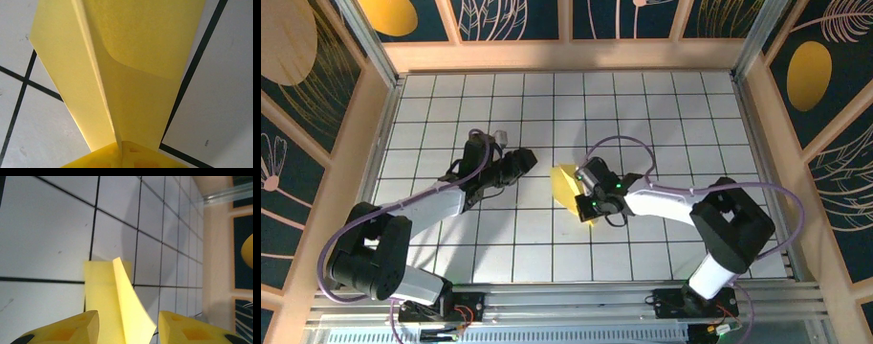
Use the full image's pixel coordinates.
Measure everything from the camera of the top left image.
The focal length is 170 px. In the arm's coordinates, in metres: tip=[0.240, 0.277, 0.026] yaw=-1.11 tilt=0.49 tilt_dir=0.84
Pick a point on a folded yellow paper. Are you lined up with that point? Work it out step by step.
Folded yellow paper: at (144, 34)
Going straight down, the gripper lands at: (125, 142)
Offset right in the picture ~ 0.013 m
Offset up in the picture ~ 0.065 m
Picture right, in the arm's axes = (cos(yaw), sin(yaw)) = (cos(-1.11), sin(-1.11)) = (0.445, -0.896)
Picture up, in the arm's axes = (-sin(yaw), cos(yaw)) = (0.896, 0.445)
Move = offset right * picture right + offset up * picture up = 0.013 * (0.445, -0.896) + 0.065 * (0.896, 0.445) = (0.064, 0.017) m
New position = tip + move = (0.240, 0.277) + (0.064, 0.017) = (0.304, 0.294) m
Distance to move = sqrt(0.064**2 + 0.017**2) = 0.066 m
Lined up (within 0.02 m)? 0.066 >= 0.02, so no
